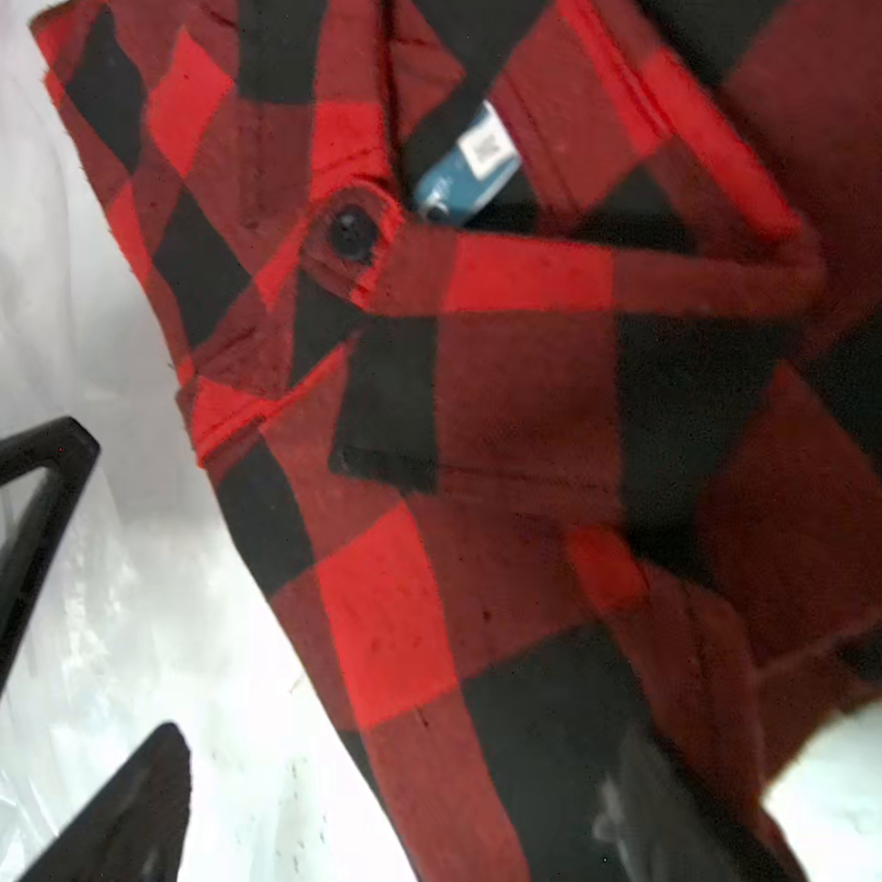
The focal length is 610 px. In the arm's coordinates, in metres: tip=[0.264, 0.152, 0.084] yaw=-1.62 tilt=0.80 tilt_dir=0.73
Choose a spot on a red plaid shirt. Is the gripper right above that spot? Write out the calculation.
Red plaid shirt: at (640, 448)
Spot straight below the gripper: (499, 688)
Error right in the picture ≈ 0.031 m
Error up in the picture ≈ 0.045 m
Picture right, in the arm's axes = (cos(yaw), sin(yaw)) = (cos(-1.62), sin(-1.62)) = (-0.049, -0.999)
Picture up, in the arm's axes = (-sin(yaw), cos(yaw)) = (0.999, -0.049)
Move = error right * picture right + error up * picture up = 0.031 * (-0.049, -0.999) + 0.045 * (0.999, -0.049) = (0.043, -0.033) m
Target = tip + move = (0.264, 0.152) + (0.043, -0.033) = (0.307, 0.119) m
Length of the move = sqrt(0.043^2 + (-0.033)^2) = 0.054 m
Lined up (within 0.02 m)? 0.054 >= 0.02, so no
